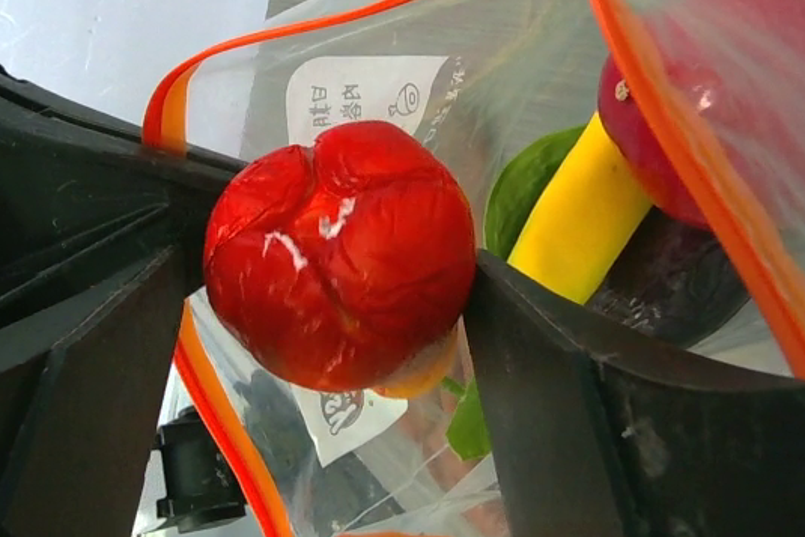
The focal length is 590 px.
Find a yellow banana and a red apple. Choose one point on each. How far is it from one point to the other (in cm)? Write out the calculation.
Yellow banana: at (586, 217), depth ≈ 20.4 cm
Red apple: at (339, 247), depth ≈ 11.8 cm
Difference across the image ≈ 8.7 cm
Depth difference = 20.4 - 11.8 = 8.6 cm
Distance = √(difference across the image² + depth difference²) = √(8.7² + 8.6²) = 12.2 cm
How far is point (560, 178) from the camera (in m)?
0.21
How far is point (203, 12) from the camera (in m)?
0.69
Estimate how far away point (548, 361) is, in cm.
9.2
